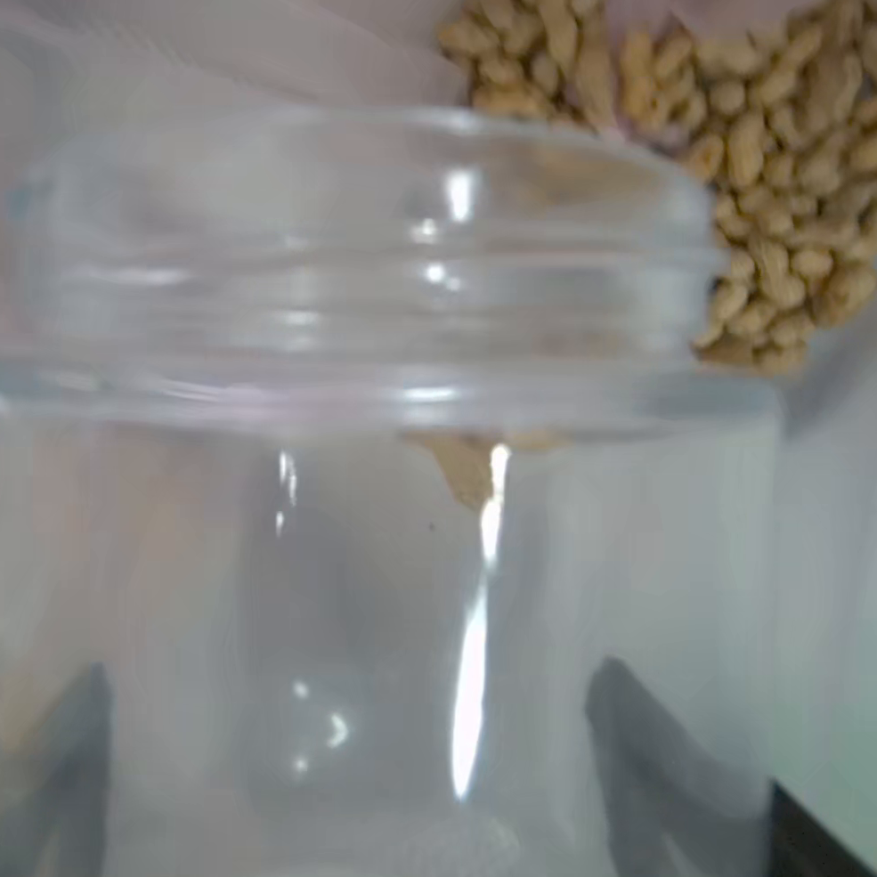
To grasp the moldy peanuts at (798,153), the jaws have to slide right.
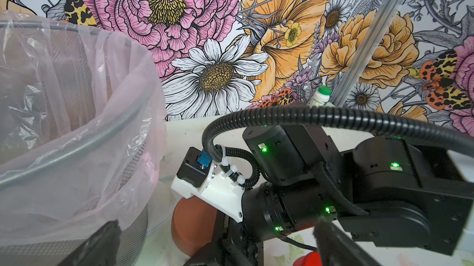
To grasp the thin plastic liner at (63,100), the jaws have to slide left.
